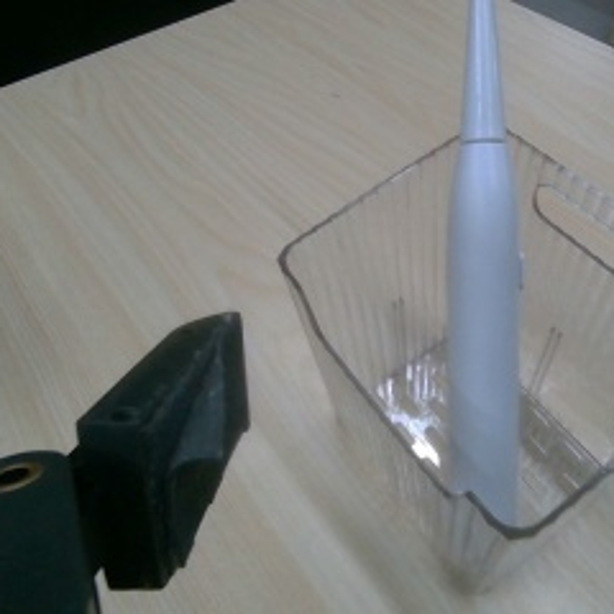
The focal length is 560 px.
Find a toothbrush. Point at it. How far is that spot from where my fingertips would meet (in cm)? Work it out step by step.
Where the fingertips would meet: at (434, 339), depth: about 11.2 cm
Toothbrush: at (484, 272), depth: about 17.6 cm
Forward = object depth - fingertip depth = 17.6 - 11.2 = 6.4 cm
Right of the fingertips: about 2.1 cm
Down from the fingertips: about -1.7 cm
Straight-line distance = sqrt(forward^2 + right^2 + down^2) = sqrt(6.4^2 + 2.1^2 + (-1.7)^2) = 6.9 cm
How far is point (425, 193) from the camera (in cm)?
19.8
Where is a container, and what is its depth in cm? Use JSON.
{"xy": [607, 275], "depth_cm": 18.1}
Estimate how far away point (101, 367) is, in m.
0.28
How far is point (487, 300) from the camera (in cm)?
17.7
